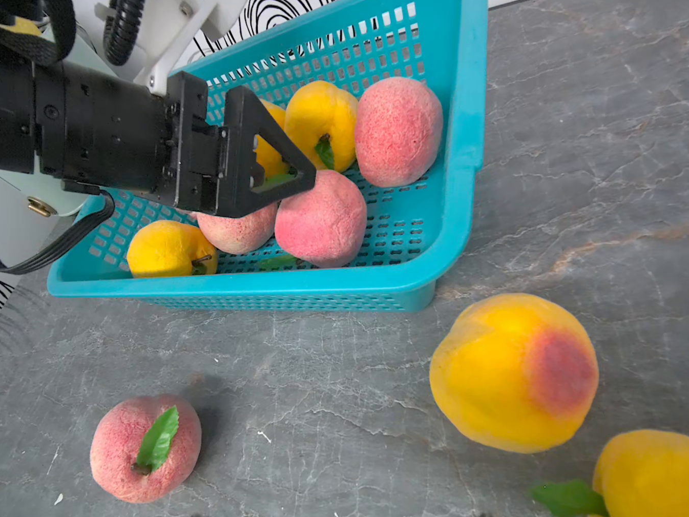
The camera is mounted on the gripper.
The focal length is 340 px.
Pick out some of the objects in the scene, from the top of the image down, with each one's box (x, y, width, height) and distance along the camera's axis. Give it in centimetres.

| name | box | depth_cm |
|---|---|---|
| pink peach | [355, 77, 88, 110] | 25.9 |
| pink peach | [275, 170, 91, 97] | 26.0 |
| pink peach | [195, 202, 83, 53] | 31.3 |
| yellow peach | [127, 220, 91, 58] | 31.1 |
| yellow peach | [430, 294, 168, 159] | 15.2 |
| pink peach | [90, 394, 111, 109] | 23.6 |

